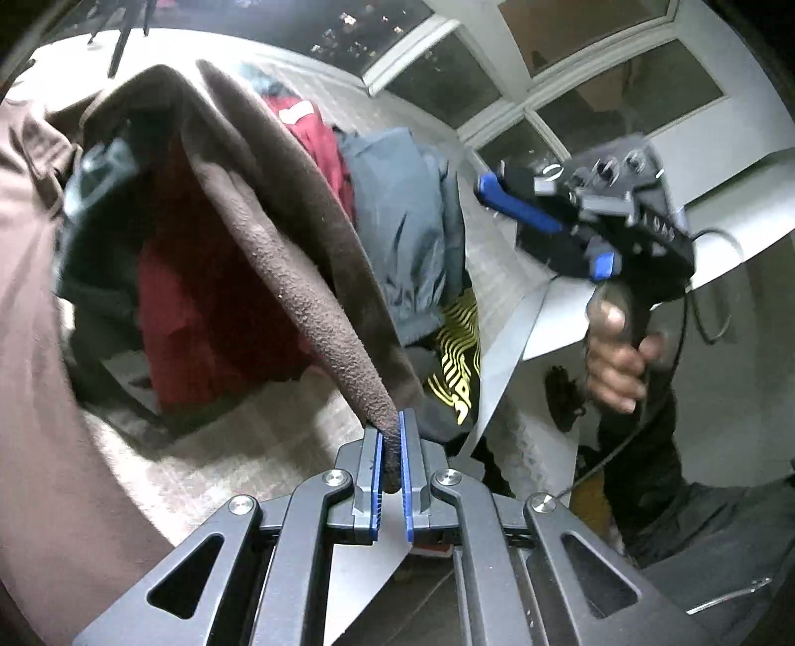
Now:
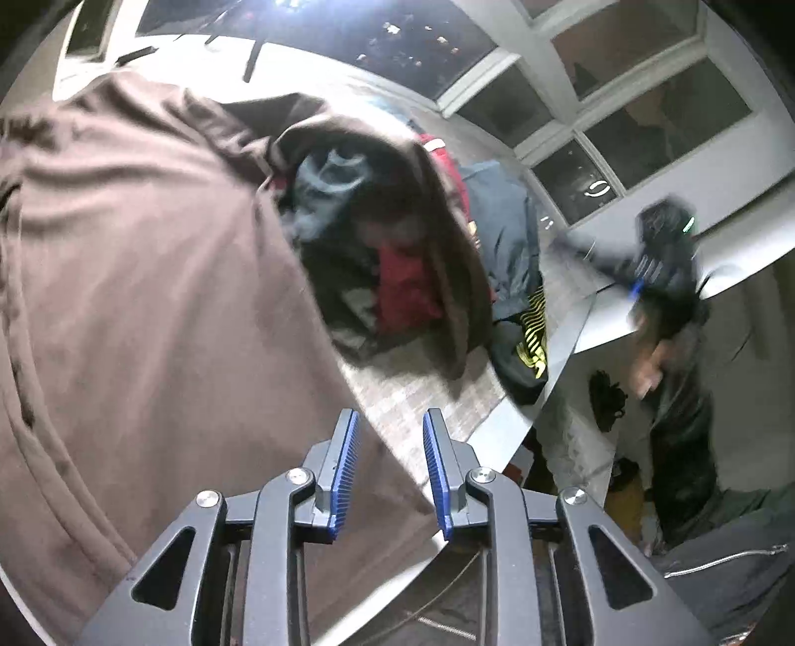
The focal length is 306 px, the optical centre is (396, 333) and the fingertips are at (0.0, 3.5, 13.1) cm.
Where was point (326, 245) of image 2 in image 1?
[81, 291]
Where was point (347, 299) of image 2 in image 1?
[110, 369]
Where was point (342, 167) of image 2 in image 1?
[92, 173]
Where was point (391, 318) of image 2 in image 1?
[168, 389]
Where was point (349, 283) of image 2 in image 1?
[114, 345]
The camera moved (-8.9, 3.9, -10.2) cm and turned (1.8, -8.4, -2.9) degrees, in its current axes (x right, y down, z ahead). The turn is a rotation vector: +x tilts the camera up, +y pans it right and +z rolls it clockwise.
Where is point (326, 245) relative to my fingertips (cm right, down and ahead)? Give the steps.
In image 1: (81, 291)
Lens distortion: too large to triangulate
Depth by eye ~ 20.9 cm
Right of the camera ~ -5.0 cm
Down from the camera ~ -6.3 cm
Offset = (right, down, depth) - fingertips = (-5.0, -6.3, 20.9) - (0.0, 3.5, 13.1) = (-5.0, -9.8, 7.8) cm
Between the fingers? no
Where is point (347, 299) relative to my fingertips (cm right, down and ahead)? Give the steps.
In image 1: (110, 369)
Lens distortion: too large to triangulate
Depth by eye ~ 22.1 cm
Right of the camera = (x - centre x) * depth / focal length = (347 - 396) * 22.1 / 306 = -3.5 cm
Down from the camera = (y - centre y) * depth / focal length = (299 - 333) * 22.1 / 306 = -2.5 cm
Offset = (right, down, depth) - fingertips = (-3.5, -2.5, 22.1) - (0.0, 3.5, 13.1) = (-3.5, -6.0, 9.0) cm
Between the fingers? no
